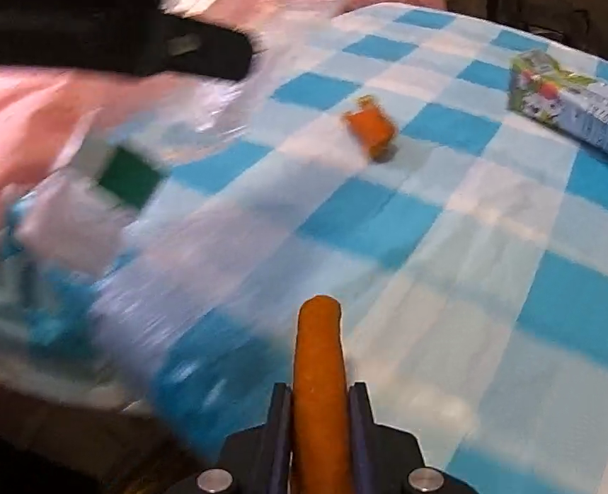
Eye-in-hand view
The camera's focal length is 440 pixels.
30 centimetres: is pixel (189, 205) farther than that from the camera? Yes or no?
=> No.
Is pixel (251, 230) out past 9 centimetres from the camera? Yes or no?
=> Yes.
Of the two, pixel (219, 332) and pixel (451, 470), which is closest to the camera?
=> Pixel (451, 470).
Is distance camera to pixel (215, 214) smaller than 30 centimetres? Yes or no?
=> Yes.
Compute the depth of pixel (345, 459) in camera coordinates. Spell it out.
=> Ten centimetres.
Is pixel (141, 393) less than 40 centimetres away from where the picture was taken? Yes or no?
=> Yes.
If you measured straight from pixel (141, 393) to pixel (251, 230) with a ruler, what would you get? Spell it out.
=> Nine centimetres.
